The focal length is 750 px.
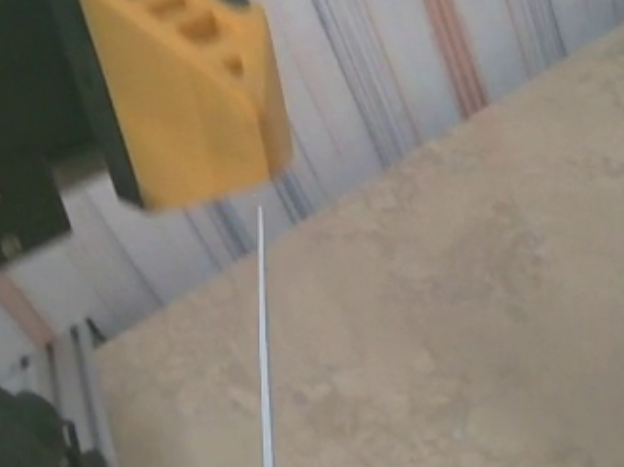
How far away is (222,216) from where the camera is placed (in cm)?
78.1

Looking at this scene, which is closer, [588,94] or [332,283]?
[332,283]

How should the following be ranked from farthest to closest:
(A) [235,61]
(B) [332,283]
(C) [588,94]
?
(C) [588,94] > (B) [332,283] > (A) [235,61]

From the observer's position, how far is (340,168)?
81.2cm

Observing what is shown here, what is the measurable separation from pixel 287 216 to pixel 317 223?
88 millimetres

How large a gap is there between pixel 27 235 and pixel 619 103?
23.93 inches

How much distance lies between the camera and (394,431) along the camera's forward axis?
0.474 metres

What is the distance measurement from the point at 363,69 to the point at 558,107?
194 mm

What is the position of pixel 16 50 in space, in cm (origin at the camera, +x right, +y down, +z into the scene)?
(-7.0, -4.3, 17.5)

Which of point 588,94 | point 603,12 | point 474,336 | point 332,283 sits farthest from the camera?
point 603,12

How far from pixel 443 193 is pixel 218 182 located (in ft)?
1.770

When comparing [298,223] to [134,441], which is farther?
[298,223]

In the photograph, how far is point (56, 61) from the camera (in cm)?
18.3

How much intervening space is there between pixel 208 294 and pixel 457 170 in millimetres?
257

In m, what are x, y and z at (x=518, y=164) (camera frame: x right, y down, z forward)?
(0.177, -0.058, 0.666)

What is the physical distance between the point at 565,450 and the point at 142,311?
494 mm

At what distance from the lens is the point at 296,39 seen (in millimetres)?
746

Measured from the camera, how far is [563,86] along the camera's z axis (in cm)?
74.5

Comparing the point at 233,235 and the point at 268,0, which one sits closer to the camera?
the point at 268,0

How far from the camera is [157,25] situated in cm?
15.1

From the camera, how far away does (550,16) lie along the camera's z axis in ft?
2.740

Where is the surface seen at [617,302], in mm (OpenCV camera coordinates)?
(195, 44, 488)

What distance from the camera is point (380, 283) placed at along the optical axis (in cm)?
61.1
